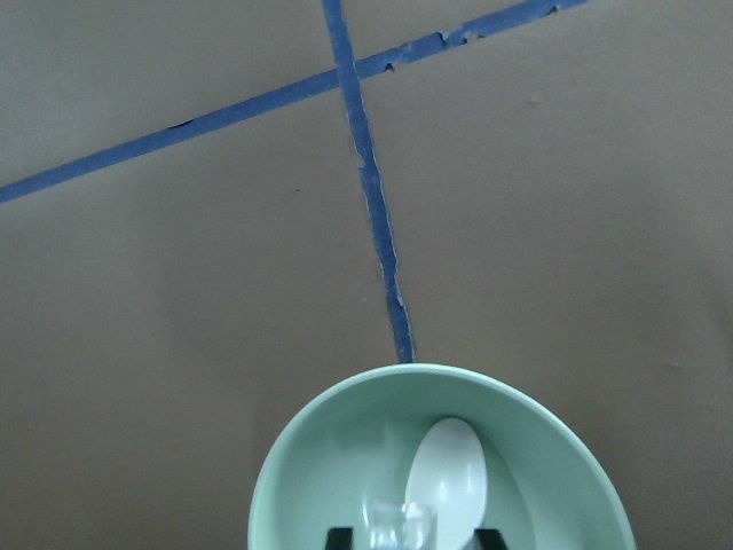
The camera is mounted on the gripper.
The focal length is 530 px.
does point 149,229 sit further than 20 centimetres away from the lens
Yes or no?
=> Yes.
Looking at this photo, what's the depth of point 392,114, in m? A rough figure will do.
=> 0.25 metres.
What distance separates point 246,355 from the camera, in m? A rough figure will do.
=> 0.27 metres.
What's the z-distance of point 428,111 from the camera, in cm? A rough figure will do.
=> 25 centimetres.
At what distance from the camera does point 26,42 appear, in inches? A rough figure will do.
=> 12 inches.
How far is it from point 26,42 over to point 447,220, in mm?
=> 277 millimetres.
